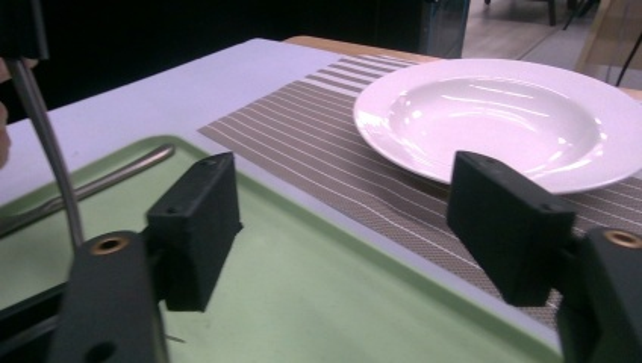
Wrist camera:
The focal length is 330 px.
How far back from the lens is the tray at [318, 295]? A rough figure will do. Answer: 0.18 meters.
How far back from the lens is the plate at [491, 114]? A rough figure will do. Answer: 0.30 meters.
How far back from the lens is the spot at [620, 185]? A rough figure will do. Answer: 0.23 meters.
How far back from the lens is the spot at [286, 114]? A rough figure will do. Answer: 0.36 meters.
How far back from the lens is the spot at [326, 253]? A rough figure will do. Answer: 0.20 meters.
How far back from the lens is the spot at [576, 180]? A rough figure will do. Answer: 0.19 meters.
